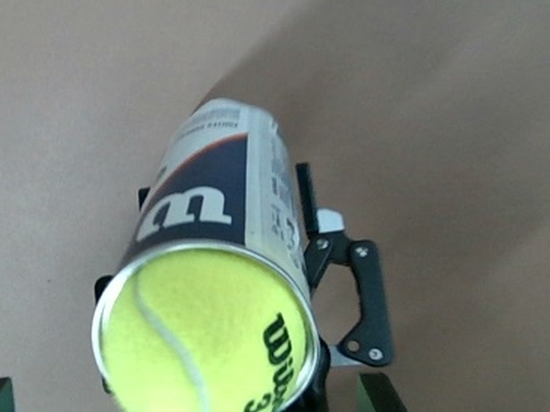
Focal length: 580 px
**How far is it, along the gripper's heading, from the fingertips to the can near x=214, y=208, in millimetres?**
Around 41 millimetres forward.

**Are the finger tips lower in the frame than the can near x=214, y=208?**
Yes.

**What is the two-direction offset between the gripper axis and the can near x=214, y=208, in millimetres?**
The gripper should go 7 millimetres right and 44 millimetres up.

